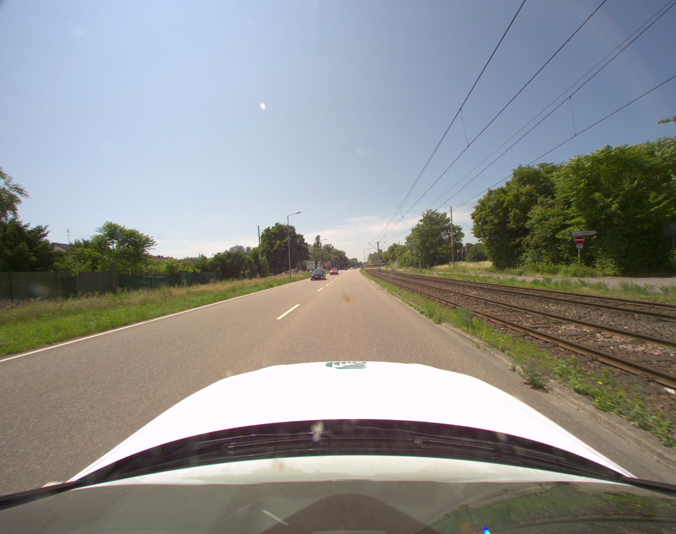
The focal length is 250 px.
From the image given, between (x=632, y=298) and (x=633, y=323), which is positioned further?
(x=632, y=298)

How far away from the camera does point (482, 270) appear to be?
34.8 meters

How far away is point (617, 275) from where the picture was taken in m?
17.1

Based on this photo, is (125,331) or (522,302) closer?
(125,331)

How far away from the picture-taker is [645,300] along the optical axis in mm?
8115

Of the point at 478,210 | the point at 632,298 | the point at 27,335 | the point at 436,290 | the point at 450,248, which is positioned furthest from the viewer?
the point at 450,248

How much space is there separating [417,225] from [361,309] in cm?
5192

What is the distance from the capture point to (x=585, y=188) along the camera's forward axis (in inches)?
703

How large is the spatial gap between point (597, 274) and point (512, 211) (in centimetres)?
1110

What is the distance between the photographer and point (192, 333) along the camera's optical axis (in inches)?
246

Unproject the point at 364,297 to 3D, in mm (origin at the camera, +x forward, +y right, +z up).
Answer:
(12930, 1122, -1596)

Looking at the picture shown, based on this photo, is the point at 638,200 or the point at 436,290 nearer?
the point at 436,290

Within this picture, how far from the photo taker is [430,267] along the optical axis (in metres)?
55.0

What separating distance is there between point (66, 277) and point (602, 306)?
26785 mm

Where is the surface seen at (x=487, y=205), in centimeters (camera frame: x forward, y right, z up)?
(2873, 1641, 670)

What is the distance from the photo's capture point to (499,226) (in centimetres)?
3110

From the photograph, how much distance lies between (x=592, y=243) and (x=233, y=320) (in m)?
24.7

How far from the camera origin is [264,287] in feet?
73.6

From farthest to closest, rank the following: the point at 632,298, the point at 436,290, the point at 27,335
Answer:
the point at 436,290
the point at 632,298
the point at 27,335

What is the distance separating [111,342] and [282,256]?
241ft

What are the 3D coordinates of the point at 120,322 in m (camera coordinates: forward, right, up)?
(7.67, -6.74, -1.69)

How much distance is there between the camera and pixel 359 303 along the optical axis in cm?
1066

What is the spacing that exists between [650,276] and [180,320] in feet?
86.1
